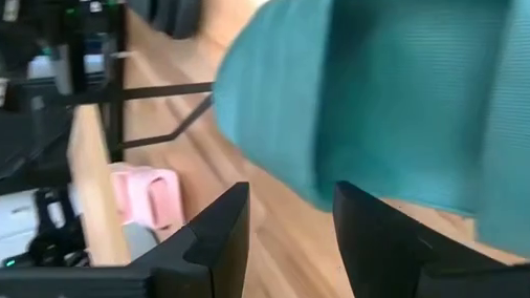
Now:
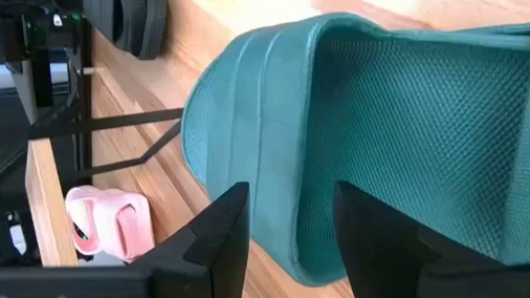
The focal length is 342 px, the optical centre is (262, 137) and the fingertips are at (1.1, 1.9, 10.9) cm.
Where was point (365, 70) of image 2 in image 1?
[375, 25]
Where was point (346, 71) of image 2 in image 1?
[359, 28]
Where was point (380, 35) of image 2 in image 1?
out of view
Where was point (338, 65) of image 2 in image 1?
[352, 22]
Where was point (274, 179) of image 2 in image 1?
[294, 130]
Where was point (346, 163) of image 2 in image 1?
[358, 112]
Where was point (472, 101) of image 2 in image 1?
[468, 45]
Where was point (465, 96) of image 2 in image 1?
[462, 41]
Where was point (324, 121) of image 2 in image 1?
[339, 74]
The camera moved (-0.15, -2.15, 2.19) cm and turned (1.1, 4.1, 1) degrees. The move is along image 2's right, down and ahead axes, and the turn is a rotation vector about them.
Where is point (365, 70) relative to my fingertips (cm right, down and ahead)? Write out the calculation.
Same point in image 1: (375, 25)
Lens distortion: small
With the camera's turn undone = (375, 25) rotated by (-1.1, -4.1, -1) degrees = (346, 33)
Parallax in y = 33 - 70 = -37 px
Pixels from centre = 33 - 137 = -104 px
Depth = (focal length * move down - pixels from centre * move ahead) / parallax = (342 * (-2.15) - (-104) * 2.19) / (-37) = (-735.3 - (-227.76)) / (-37) = -507.54 / (-37) = 13.7 cm
Right of the camera = (x - centre x) * depth / focal length = (365 - 262) * 13.7 / 342 = 4.1 cm
Down from the camera = (y - centre y) * depth / focal length = (70 - 137) * 13.7 / 342 = -2.7 cm
Offset = (right, down, depth) - fingertips = (4.1, -2.7, 13.7) - (1.1, 1.9, 10.9) = (3.0, -4.6, 2.8) cm
Between the fingers? no
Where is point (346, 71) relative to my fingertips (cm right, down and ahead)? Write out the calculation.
Same point in image 1: (359, 28)
Lens distortion: small
With the camera's turn undone = (359, 28) rotated by (-1.1, -4.1, -1) degrees = (331, 36)
Parallax in y = 36 - 71 = -35 px
Pixels from centre = 36 - 137 = -101 px
Depth = (focal length * move down - pixels from centre * move ahead) / parallax = (342 * (-2.15) - (-101) * 2.19) / (-35) = (-735.3 - (-221.19)) / (-35) = -514.11 / (-35) = 14.7 cm
Right of the camera = (x - centre x) * depth / focal length = (346 - 262) * 14.7 / 342 = 3.6 cm
Down from the camera = (y - centre y) * depth / focal length = (71 - 137) * 14.7 / 342 = -2.8 cm
Offset = (right, down, depth) - fingertips = (3.6, -2.8, 14.7) - (1.1, 1.9, 10.9) = (2.5, -4.7, 3.8) cm
Between the fingers? no
